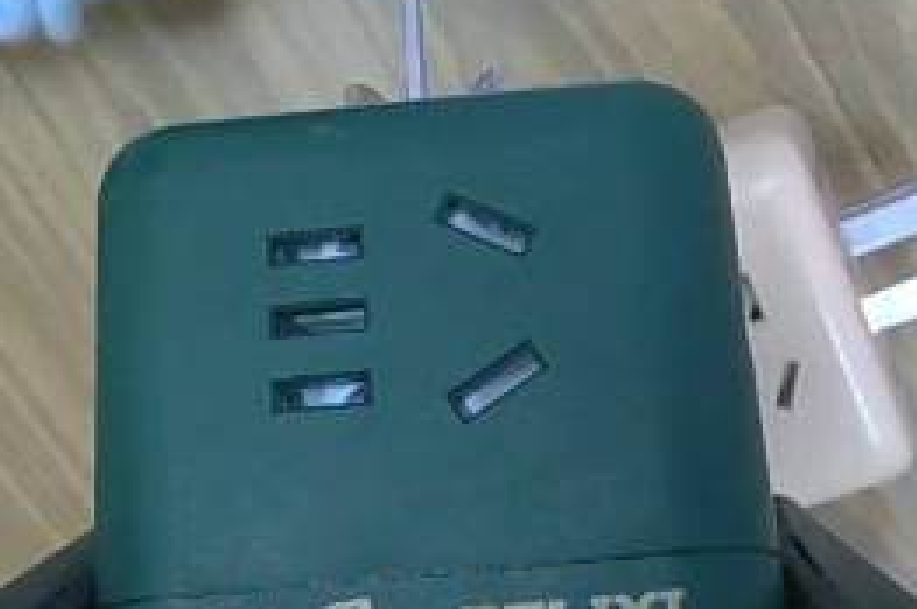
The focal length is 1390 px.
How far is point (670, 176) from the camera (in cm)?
11.9
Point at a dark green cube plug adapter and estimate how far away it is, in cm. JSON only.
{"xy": [439, 523], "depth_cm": 11.2}
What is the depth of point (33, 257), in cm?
29.2
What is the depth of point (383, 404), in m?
0.115
